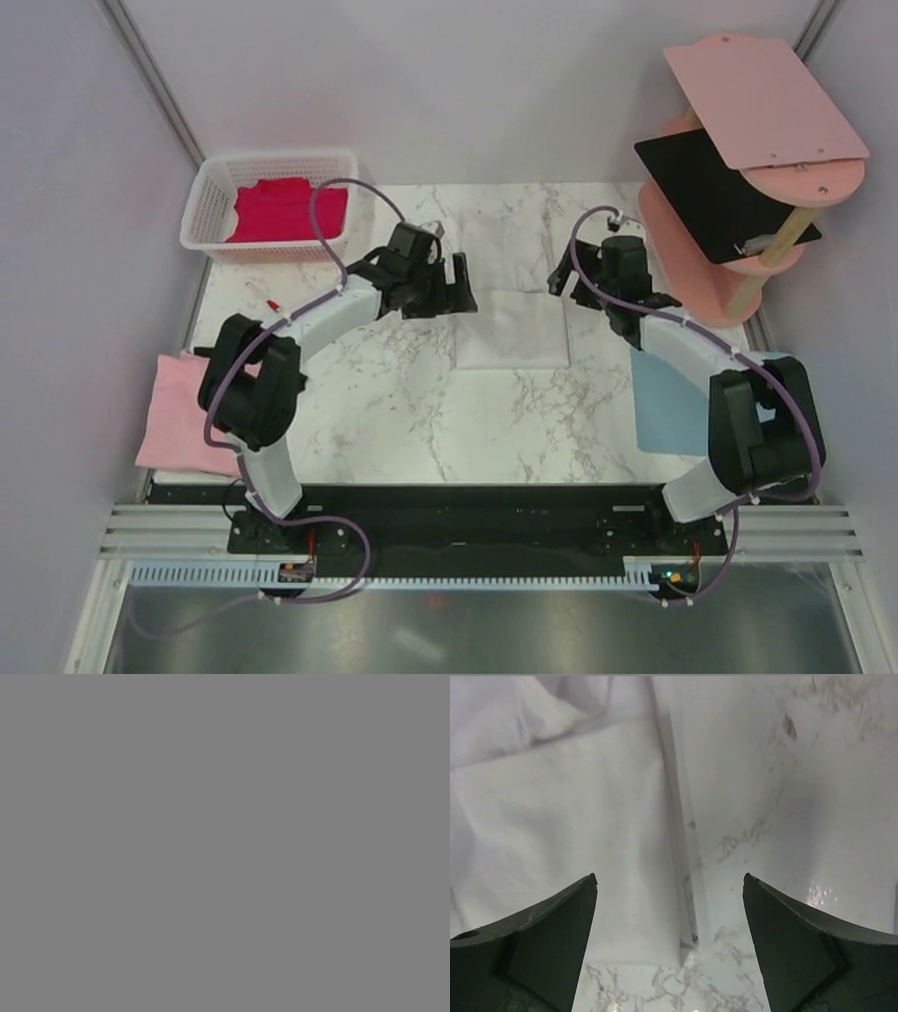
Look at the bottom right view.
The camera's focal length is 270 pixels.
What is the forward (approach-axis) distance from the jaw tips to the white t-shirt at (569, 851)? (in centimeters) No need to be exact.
6 centimeters
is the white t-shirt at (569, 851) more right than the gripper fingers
no
